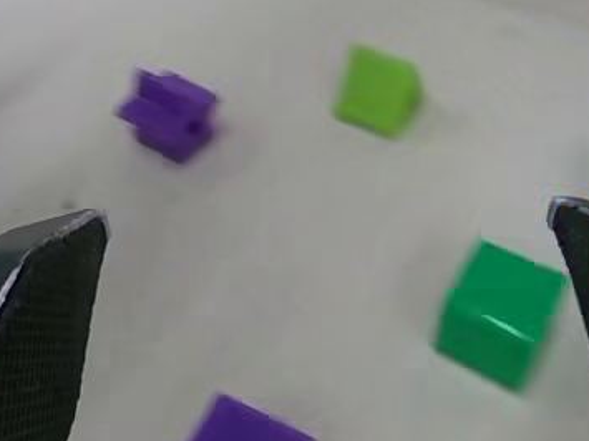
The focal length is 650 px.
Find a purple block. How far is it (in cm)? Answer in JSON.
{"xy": [171, 108], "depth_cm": 26.5}
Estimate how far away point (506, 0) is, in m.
0.333
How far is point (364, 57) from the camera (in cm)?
27.4
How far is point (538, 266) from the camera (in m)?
0.185
